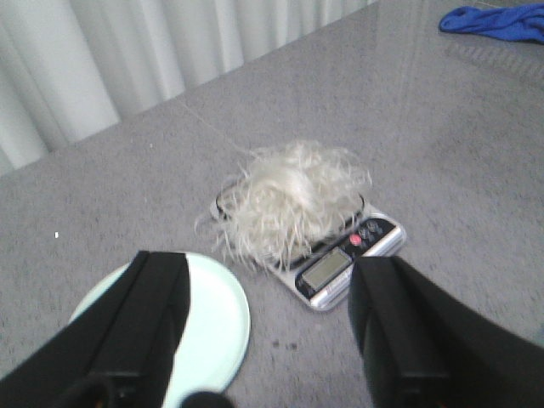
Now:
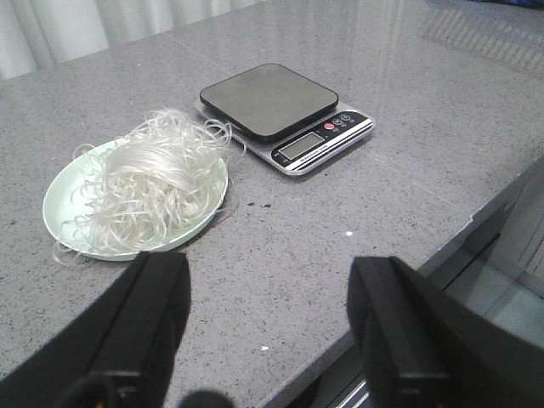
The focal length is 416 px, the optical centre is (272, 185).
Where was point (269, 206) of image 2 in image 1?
[294, 346]
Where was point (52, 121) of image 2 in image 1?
[65, 228]
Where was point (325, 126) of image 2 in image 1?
[352, 239]
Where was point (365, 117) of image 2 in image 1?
[394, 225]
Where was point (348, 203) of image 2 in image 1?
hidden
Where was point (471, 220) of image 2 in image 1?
hidden
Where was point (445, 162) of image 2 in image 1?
[485, 282]
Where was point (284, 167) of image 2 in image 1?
[309, 301]
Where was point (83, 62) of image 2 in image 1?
[95, 143]
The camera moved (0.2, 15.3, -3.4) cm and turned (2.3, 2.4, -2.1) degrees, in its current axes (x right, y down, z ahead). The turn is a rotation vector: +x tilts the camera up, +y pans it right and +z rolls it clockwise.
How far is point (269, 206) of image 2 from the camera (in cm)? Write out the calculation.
Match in image 1: (294, 346)
Lens distortion: small
Without the rotation = (294, 346) rotated by (-2.3, -2.4, 2.1) degrees = (270, 366)
Shift in y = 366 - 206 = 160 px
Pixels from centre = 366 - 185 = 181 px
Depth = (focal length · move down - pixels from centre · move ahead) / shift = (416 · 15.3 - 181 · (-3.4)) / 160 = (6364.8 - (-615.4)) / 160 = 6980.2 / 160 = 43.6 cm
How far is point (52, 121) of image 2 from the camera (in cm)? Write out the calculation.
Match in image 1: (65, 228)
Lens distortion: small
Without the rotation = (65, 228) rotated by (-2.3, -2.4, 2.1) degrees = (40, 238)
Shift in y = 238 - 121 = 117 px
Pixels from centre = 238 - 185 = 53 px
Depth = (focal length · move down - pixels from centre · move ahead) / shift = (416 · 15.3 - 53 · (-3.4)) / 117 = (6364.8 - (-180.2)) / 117 = 6545 / 117 = 55.9 cm
